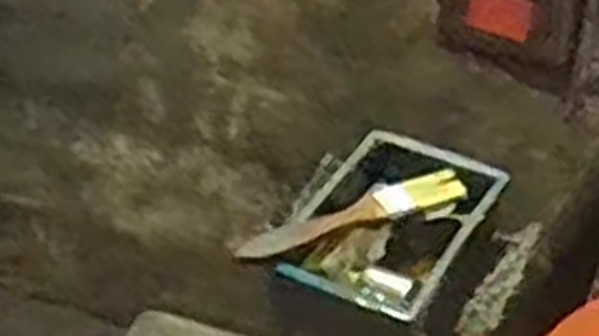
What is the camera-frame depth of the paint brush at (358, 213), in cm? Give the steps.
Edges: (234, 253), (465, 184)
Physical size parallel to the image plane ≈ 14.3 cm
Size in the image = sqrt((465 - 234)^2 + (253 - 184)^2) = 241 px
Focal length ≈ 1160 px
Depth = focal length * physical size / size in the image = 1160 * 14.3 / 241 = 68.8 cm
